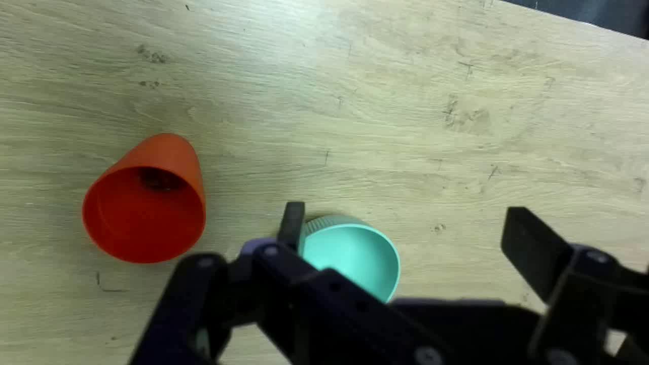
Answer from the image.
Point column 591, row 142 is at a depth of 55.3 centimetres.
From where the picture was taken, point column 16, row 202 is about 37.3 centimetres away.
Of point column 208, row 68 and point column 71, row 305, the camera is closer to point column 208, row 68.
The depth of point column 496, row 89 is 47.5 centimetres.
